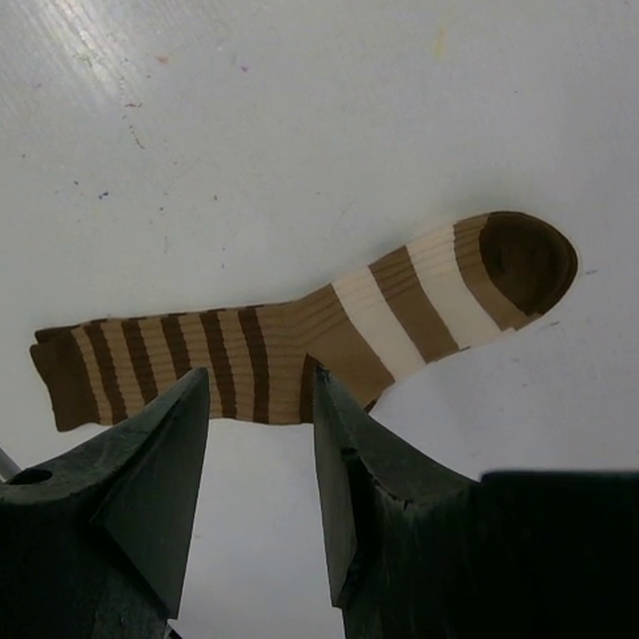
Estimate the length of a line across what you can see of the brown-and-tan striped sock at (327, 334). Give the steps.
Actual size ~ 32.1 cm
Endpoints: (54, 407), (574, 270)
Apparent size = sqrt((574 - 54)**2 + (407 - 270)**2) = 538 px
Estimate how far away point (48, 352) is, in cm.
32.4
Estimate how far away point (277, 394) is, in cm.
32.7
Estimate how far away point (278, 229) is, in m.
0.295
